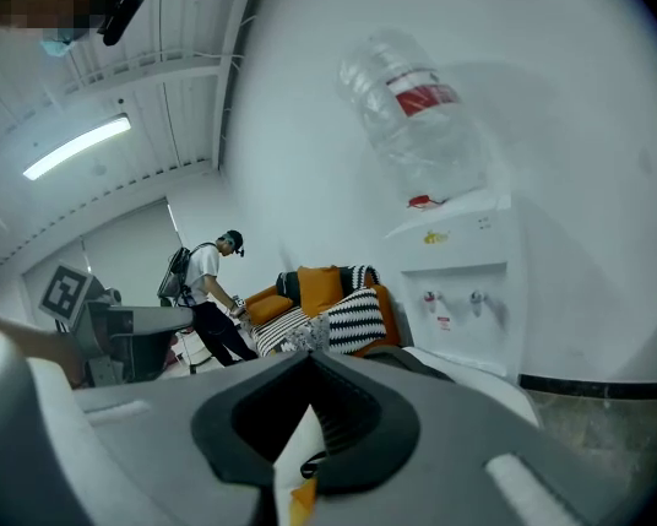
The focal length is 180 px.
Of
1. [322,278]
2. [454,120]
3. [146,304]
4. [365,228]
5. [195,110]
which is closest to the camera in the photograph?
[454,120]

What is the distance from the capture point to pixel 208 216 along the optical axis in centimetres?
260.7

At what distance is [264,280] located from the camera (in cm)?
269.5

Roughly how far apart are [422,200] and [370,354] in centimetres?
37.1

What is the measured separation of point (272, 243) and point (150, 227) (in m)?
2.264

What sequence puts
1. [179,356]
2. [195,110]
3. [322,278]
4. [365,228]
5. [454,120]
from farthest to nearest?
[179,356] → [195,110] → [322,278] → [365,228] → [454,120]

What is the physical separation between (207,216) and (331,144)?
263.3 cm

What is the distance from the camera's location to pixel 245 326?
151.0cm

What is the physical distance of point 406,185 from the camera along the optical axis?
1.394 ft

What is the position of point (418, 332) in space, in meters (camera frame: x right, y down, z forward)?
(0.266, 0.204, 0.504)

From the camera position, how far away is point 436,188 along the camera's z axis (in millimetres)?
368

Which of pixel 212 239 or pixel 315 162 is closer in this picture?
pixel 315 162

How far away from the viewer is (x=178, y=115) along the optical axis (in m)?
1.405

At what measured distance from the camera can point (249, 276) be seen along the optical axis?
2.652 meters

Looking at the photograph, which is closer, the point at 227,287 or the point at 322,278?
the point at 322,278

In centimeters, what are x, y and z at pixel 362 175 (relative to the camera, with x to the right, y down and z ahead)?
(16.3, -40.7, 82.0)

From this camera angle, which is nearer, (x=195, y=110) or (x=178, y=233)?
(x=195, y=110)

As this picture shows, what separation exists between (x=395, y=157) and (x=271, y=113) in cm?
129.3

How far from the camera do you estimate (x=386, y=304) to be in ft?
3.154

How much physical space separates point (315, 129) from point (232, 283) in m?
2.379

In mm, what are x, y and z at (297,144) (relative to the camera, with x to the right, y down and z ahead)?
(-193, -781, 1074)

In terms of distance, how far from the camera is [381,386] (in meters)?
0.068

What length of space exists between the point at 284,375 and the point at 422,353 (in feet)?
1.631
